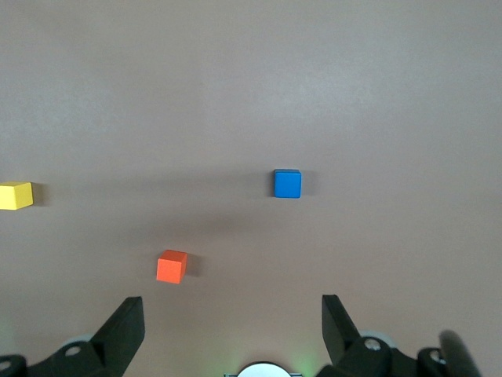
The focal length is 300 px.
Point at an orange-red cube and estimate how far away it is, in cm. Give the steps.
Pixel: (171, 265)
Opposite edges: (168, 282), (174, 250)
Size in the image = sqrt((174 - 168)**2 + (282 - 250)**2) = 33 px
True size ~ 6.7 cm
Distance from the camera = focal length * true size / size in the image = 300 * 6.7 / 33 = 60.9 cm
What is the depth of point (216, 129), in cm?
61.3
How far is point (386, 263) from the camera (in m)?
0.651
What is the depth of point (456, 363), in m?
0.092
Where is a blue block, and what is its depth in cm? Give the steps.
Pixel: (288, 178)
Opposite edges: (288, 169), (288, 197)
Size in the image = 197 - 169 = 28 px
True size ~ 5.4 cm
Distance from the camera = focal length * true size / size in the image = 300 * 5.4 / 28 = 57.9 cm
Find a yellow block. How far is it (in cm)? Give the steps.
Pixel: (16, 195)
Opposite edges: (16, 181), (16, 209)
Size in the image = 209 - 181 = 28 px
True size ~ 5.8 cm
Distance from the camera = focal length * true size / size in the image = 300 * 5.8 / 28 = 62.1 cm
